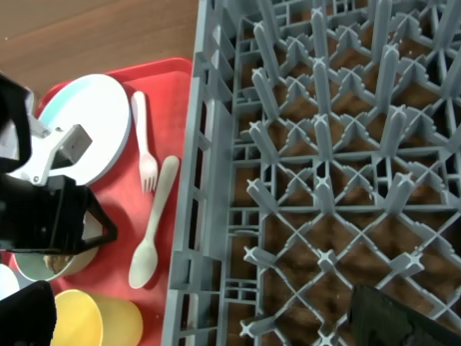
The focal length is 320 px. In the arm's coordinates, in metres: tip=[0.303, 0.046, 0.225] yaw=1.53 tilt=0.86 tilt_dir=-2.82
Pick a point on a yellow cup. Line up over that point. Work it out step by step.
Yellow cup: pixel (110, 343)
Where the gripper would land: (295, 300)
Offset right in the image ≈ -0.154 m
Offset up in the image ≈ -0.036 m
Image right, in the arm's axes = (cos(yaw), sin(yaw)) = (cos(1.53), sin(1.53)) = (0.041, 0.999)
Image up, in the arm's axes = (-sin(yaw), cos(yaw)) = (-0.999, 0.041)
Move = offset right · image right + offset up · image up = -0.154 · (0.041, 0.999) + (-0.036) · (-0.999, 0.041) = (0.030, -0.155) m
Goal = tip + move = (0.303, 0.046) + (0.030, -0.155) = (0.333, -0.109) m
Distance to move = √(0.030² + (-0.155)²) = 0.158 m
Already lined up (within 0.02 m)? 0.158 ≥ 0.02, so no
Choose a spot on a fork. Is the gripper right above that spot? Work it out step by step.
Fork: pixel (148, 164)
Where the gripper would land: (295, 300)
Offset right in the image ≈ -0.165 m
Offset up in the image ≈ 0.158 m
Image right, in the arm's axes = (cos(yaw), sin(yaw)) = (cos(1.53), sin(1.53)) = (0.041, 0.999)
Image up, in the arm's axes = (-sin(yaw), cos(yaw)) = (-0.999, 0.041)
Move = offset right · image right + offset up · image up = -0.165 · (0.041, 0.999) + 0.158 · (-0.999, 0.041) = (-0.165, -0.158) m
Goal = tip + move = (0.303, 0.046) + (-0.165, -0.158) = (0.138, -0.112) m
Distance to move = √((-0.165)² + (-0.158)²) = 0.228 m
Lined up (within 0.02 m)? 0.228 ≥ 0.02, so no
